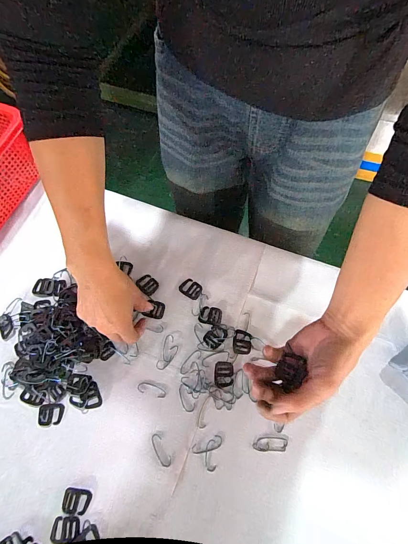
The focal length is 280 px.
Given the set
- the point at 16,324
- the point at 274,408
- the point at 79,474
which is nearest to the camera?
the point at 274,408

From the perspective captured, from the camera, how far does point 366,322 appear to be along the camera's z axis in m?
0.28

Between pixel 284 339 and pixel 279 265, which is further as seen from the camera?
pixel 279 265

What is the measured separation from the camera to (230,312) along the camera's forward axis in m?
0.42

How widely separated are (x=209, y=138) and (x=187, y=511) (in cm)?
47.8

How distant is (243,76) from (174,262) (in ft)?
0.86

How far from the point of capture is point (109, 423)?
0.37 m

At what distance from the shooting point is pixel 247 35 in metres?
0.29

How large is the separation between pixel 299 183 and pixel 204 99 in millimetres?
171

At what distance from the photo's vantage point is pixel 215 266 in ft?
1.45

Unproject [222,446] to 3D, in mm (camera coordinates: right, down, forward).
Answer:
(23, 218, 354)

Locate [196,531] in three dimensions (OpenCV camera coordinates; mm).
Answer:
(-9, 298, 325)

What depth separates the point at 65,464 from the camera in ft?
1.16

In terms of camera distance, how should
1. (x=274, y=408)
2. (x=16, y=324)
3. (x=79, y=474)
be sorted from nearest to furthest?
1. (x=274, y=408)
2. (x=79, y=474)
3. (x=16, y=324)

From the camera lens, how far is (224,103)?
340 millimetres

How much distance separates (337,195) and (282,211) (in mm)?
84

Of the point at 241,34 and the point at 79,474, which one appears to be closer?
the point at 241,34

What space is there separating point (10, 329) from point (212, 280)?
0.30m

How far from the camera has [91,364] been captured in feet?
1.28

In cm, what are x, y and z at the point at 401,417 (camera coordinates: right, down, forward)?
(25.4, 18.7, 36.4)

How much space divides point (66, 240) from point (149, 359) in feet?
0.64

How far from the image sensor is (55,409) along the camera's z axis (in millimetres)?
374

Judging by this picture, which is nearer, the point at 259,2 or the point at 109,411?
the point at 259,2
